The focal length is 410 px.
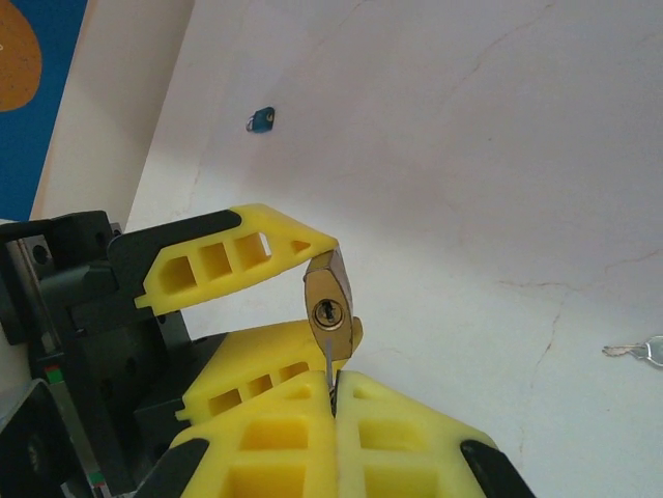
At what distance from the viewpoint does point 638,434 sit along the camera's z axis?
0.189m

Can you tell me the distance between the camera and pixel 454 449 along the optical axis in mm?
61

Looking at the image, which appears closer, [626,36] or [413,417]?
[413,417]

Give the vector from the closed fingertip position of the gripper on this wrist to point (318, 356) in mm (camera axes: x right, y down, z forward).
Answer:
(-5, 2, 40)

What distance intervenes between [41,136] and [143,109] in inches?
6.28

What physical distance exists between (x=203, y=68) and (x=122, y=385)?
0.563m

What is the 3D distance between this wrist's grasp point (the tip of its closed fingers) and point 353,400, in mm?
19

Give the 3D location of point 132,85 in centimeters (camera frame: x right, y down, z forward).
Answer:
(-33.1, -27.4, 67.7)

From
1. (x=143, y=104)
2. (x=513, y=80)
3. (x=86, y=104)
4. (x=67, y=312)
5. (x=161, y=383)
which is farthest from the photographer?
(x=143, y=104)

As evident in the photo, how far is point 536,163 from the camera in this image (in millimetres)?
242

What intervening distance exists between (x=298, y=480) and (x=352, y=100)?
346mm

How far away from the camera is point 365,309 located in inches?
12.27

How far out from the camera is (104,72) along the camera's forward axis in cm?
64.7

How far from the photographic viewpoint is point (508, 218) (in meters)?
0.248

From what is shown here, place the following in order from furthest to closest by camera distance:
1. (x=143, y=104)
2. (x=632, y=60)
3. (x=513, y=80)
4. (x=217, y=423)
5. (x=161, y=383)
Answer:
(x=143, y=104)
(x=513, y=80)
(x=632, y=60)
(x=161, y=383)
(x=217, y=423)

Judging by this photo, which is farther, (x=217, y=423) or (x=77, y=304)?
(x=77, y=304)

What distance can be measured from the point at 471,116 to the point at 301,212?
17.1 cm

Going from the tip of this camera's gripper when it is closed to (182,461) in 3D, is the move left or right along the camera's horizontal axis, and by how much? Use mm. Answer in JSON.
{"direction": "left", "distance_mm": 23}

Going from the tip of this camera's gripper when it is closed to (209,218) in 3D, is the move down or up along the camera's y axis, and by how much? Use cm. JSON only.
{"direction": "up", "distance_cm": 4.3}

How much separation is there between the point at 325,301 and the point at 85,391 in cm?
7.6

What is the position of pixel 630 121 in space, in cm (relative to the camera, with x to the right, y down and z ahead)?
(15.8, -6.7, 21.2)

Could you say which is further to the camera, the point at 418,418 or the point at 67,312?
the point at 67,312

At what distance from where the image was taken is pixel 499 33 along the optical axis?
10.73 inches

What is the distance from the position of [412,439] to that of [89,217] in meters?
0.131

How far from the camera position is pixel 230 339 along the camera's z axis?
17.0cm

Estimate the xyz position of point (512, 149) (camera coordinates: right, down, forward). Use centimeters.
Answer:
(11.4, -6.2, 25.3)

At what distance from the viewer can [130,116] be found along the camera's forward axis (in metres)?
0.688
